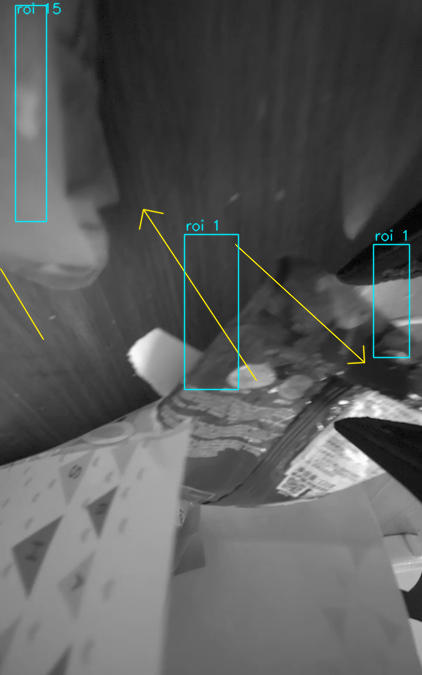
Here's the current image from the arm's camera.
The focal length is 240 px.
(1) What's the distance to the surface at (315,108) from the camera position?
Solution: approx. 6.6 centimetres
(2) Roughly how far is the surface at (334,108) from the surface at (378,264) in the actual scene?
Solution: approx. 4.5 centimetres
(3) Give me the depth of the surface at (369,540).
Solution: approx. 14.7 centimetres
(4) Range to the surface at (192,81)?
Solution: approx. 6.1 centimetres
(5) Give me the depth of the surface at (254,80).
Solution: approx. 6.2 centimetres
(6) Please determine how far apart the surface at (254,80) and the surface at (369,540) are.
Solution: approx. 22.2 centimetres
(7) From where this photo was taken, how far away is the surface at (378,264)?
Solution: approx. 7.2 centimetres
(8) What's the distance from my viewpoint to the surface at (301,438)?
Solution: approx. 10.0 centimetres
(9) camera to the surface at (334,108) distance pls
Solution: approx. 6.6 centimetres
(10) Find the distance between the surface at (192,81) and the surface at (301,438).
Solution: approx. 12.1 centimetres
